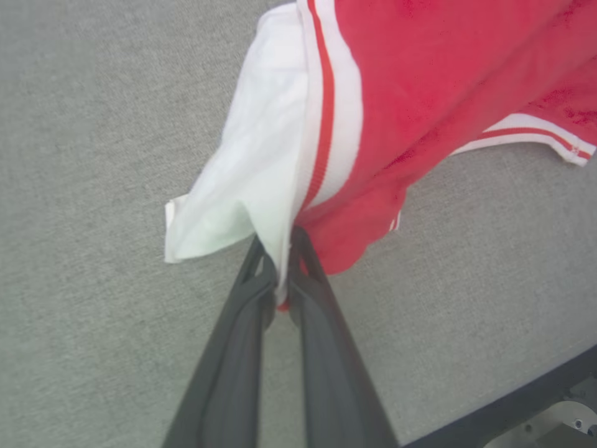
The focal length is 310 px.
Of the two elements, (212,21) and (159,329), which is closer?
(159,329)

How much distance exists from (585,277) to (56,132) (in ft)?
1.049

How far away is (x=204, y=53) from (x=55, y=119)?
0.321 ft

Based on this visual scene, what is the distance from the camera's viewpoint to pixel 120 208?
16.3cm

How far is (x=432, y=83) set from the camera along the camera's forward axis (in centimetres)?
12.7

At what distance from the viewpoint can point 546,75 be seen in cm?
15.5

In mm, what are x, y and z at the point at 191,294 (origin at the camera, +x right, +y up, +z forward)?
(-56, -37, 160)

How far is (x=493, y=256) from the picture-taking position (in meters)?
0.172

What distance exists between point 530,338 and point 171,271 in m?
0.200

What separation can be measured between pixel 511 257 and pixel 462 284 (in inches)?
1.31

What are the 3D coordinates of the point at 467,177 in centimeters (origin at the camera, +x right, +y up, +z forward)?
(9.7, 2.7, 17.5)

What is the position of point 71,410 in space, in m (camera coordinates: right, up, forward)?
(-0.116, -0.096, 0.150)

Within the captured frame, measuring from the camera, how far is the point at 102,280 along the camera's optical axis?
0.158 metres

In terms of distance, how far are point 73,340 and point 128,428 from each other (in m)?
0.053

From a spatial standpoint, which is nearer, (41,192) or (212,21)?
(41,192)

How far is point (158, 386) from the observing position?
154mm

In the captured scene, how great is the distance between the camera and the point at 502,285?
0.559ft

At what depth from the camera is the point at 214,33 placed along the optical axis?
183 mm

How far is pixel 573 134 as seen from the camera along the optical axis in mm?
171

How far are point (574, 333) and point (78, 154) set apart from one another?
0.300 meters
